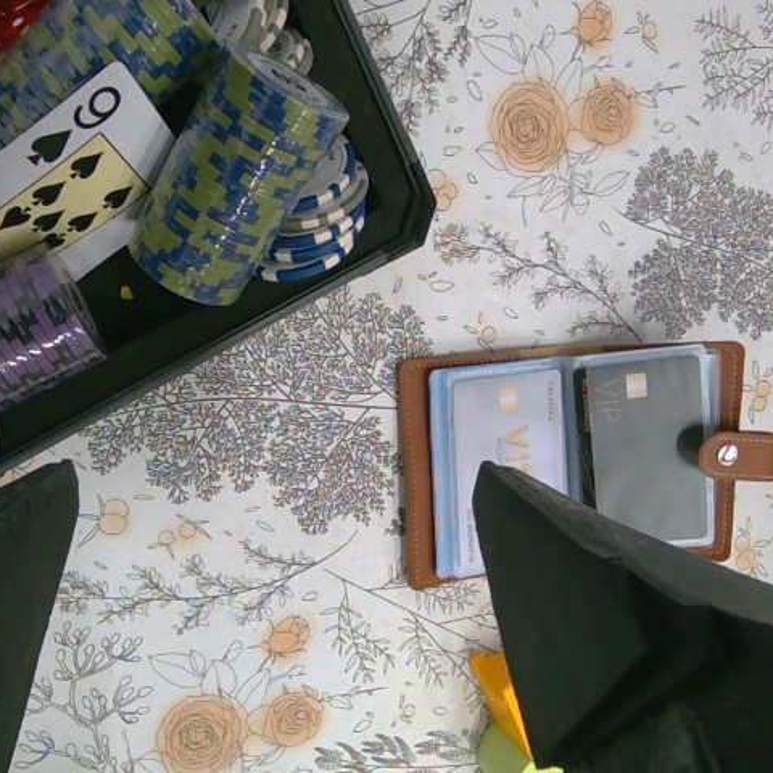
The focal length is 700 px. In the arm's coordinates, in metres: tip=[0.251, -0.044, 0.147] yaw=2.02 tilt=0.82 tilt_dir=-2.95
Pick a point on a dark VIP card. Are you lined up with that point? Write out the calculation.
Dark VIP card: at (640, 398)
Where the gripper would land if lowered straight down: (195, 411)
Gap right in the image: about 0.196 m
Gap up in the image: about 0.003 m
Image right, in the arm's axes = (cos(yaw), sin(yaw)) = (cos(2.02), sin(2.02)) = (-0.434, 0.901)
Image up, in the arm's axes = (-sin(yaw), cos(yaw)) = (-0.901, -0.434)
Move = gap right * image right + gap up * image up = 0.196 * (-0.434, 0.901) + 0.003 * (-0.901, -0.434) = (-0.088, 0.175) m
Target = tip + move = (0.251, -0.044) + (-0.088, 0.175) = (0.163, 0.131) m
Length of the move = sqrt((-0.088)^2 + 0.175^2) = 0.196 m
Lined up (within 0.02 m)? 0.196 >= 0.02, so no
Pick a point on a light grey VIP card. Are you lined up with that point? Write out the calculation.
Light grey VIP card: at (506, 406)
Where the gripper would land if lowered straight down: (195, 411)
Gap right in the image: about 0.137 m
Gap up in the image: about -0.001 m
Image right, in the arm's axes = (cos(yaw), sin(yaw)) = (cos(2.02), sin(2.02)) = (-0.434, 0.901)
Image up, in the arm's axes = (-sin(yaw), cos(yaw)) = (-0.901, -0.434)
Move = gap right * image right + gap up * image up = 0.137 * (-0.434, 0.901) + (-0.001) * (-0.901, -0.434) = (-0.059, 0.124) m
Target = tip + move = (0.251, -0.044) + (-0.059, 0.124) = (0.192, 0.080) m
Length of the move = sqrt((-0.059)^2 + 0.124^2) = 0.137 m
Lined up (within 0.02 m)? 0.137 >= 0.02, so no
